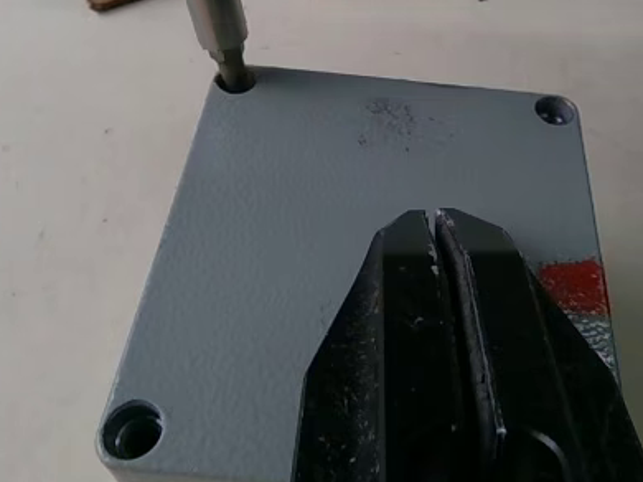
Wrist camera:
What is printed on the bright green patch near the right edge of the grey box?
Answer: The patch near the right edge is red, not green, and no printing can be made out on it.
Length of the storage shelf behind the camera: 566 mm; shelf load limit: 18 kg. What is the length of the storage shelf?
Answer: 566 mm
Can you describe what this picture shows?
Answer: A metal tool tip is set into a corner hole of a grey box on a pale surface, with black gripper fingers in the foreground.
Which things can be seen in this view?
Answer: A grey box with corner holes, a metal tool with a narrow tip, black gripper fingers, a red patch and a pale surface are in view.
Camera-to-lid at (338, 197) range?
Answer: 11.1 centimetres or so.
